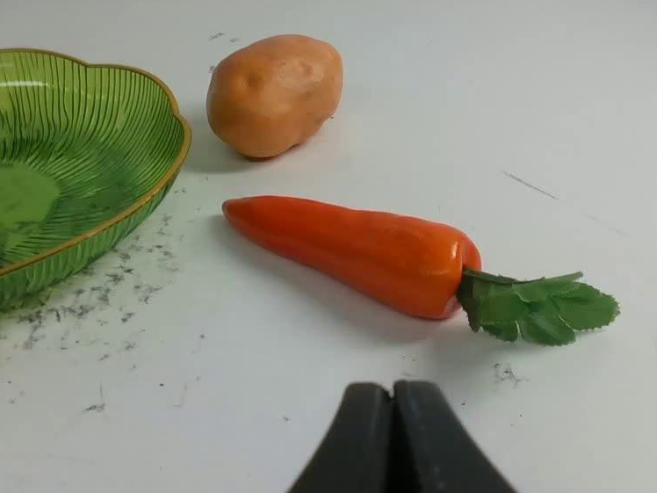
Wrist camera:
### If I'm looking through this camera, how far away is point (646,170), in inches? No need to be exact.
18 in

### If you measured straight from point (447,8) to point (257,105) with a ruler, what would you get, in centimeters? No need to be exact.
31 cm

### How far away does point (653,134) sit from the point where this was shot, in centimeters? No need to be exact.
49 cm

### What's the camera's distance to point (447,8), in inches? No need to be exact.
27 in

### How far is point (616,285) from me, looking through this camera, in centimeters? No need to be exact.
37 cm

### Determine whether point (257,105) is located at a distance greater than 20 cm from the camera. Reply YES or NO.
YES

